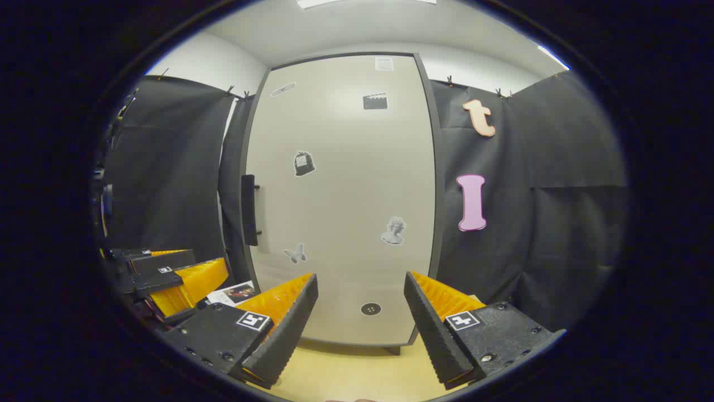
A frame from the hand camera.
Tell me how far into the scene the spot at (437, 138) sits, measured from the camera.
23.0 centimetres.
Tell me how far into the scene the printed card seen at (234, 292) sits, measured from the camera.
50.1 centimetres.
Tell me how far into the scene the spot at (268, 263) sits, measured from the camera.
29.6 centimetres.
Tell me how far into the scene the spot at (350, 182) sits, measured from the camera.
26.3 centimetres.
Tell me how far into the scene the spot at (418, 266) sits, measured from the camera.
25.1 centimetres.
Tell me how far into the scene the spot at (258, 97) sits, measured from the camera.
29.0 centimetres.
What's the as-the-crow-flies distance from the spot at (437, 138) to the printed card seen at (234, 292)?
83.9 centimetres.
